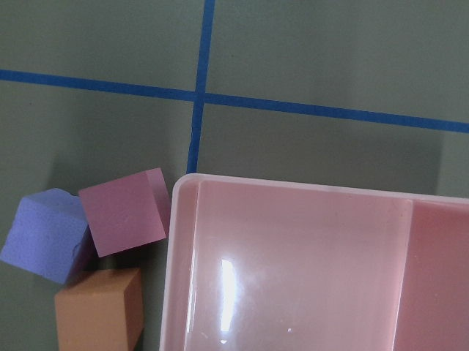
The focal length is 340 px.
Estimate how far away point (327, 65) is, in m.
0.34
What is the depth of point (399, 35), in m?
0.34
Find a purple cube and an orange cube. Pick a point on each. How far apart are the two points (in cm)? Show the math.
Purple cube: pixel (49, 243), depth ≈ 28.7 cm
Orange cube: pixel (100, 307), depth ≈ 29.2 cm
Offset across the image ≈ 7.0 cm
Depth offset = 29.2 - 28.7 = 0.5 cm
Distance = √(offset across the image² + depth offset²) = √(7.0² + 0.5²) = 7.0 cm
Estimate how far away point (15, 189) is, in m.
0.34
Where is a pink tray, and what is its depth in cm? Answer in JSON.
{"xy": [282, 266], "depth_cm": 35.0}
